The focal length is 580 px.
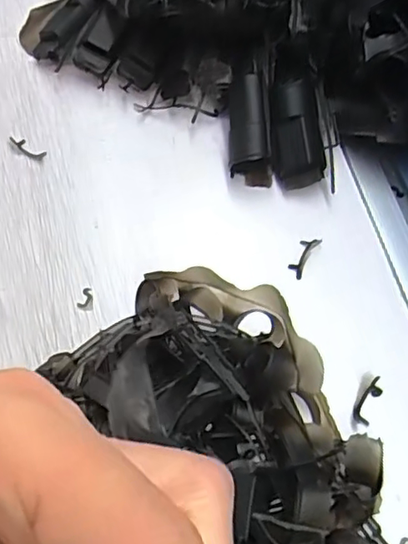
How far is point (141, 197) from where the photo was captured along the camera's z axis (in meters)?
0.293

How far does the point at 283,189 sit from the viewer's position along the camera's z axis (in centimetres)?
29.5

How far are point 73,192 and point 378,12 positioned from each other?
16.8cm

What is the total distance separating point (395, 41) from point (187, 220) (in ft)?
0.413

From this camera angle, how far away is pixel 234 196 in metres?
0.301

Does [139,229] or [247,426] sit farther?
[139,229]

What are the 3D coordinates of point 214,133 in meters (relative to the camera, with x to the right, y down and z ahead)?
(0.006, -0.076, 0.319)

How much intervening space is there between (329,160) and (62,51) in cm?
16.5

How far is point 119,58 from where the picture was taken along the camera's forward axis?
1.046 ft

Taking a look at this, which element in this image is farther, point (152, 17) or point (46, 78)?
point (46, 78)

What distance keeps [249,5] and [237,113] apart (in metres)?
0.050

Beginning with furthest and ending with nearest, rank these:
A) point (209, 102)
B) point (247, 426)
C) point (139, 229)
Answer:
1. point (209, 102)
2. point (139, 229)
3. point (247, 426)

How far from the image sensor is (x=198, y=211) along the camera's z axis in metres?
0.294

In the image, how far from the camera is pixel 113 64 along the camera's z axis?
320 mm

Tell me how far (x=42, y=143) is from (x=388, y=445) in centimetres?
23.0

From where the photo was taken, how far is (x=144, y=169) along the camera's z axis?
302 millimetres

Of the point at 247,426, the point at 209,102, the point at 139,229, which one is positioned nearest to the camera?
the point at 247,426

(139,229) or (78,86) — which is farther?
(78,86)

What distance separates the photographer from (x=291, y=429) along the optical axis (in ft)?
0.723

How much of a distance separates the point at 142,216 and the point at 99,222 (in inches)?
0.85

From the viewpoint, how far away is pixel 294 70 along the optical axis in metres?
0.291

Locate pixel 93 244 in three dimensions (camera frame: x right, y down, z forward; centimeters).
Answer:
(-5.4, -1.4, 28.4)

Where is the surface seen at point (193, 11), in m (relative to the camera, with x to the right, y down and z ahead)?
(-0.005, -0.133, 0.297)
